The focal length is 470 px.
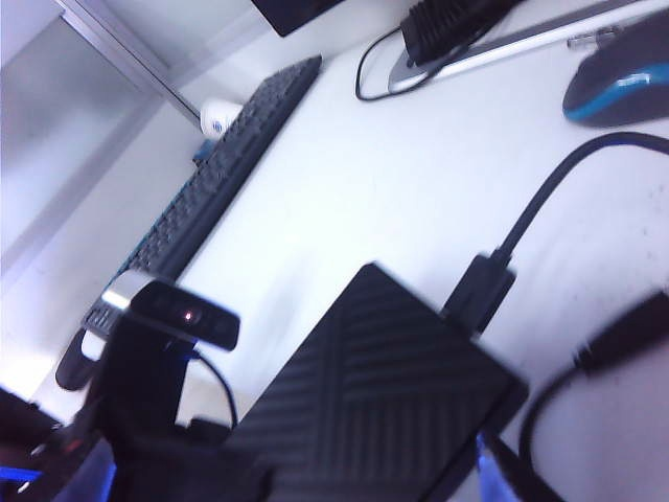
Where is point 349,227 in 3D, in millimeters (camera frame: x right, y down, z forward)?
(7, -17, 364)

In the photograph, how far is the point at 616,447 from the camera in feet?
0.550

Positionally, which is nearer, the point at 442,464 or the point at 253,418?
the point at 442,464

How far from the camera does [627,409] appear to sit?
0.565 ft

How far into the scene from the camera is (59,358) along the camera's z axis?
78.2 cm

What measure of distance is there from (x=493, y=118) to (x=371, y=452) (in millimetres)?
252

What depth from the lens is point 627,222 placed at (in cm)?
21.8

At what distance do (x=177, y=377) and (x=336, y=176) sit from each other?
0.770 feet

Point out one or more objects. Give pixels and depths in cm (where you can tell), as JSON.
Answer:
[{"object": "plug", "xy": [628, 331], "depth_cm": 18.8}, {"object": "blue-black mouse", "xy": [616, 78], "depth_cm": 23.5}, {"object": "keyboard", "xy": [208, 187], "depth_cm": 57.5}, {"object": "data cable", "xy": [530, 210]}, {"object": "portable hard drive", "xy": [387, 408], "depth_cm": 16.3}]

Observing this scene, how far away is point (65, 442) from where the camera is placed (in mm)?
199

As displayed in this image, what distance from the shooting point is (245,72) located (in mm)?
770

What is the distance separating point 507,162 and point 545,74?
0.263ft

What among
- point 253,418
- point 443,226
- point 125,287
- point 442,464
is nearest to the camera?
point 442,464

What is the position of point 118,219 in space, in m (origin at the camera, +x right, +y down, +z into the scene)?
(-0.390, -0.053, 0.840)

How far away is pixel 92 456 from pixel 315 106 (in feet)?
1.754

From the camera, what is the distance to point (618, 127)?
252 mm

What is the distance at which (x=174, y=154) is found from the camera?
90.9 centimetres

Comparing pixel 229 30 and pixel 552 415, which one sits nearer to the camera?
pixel 552 415
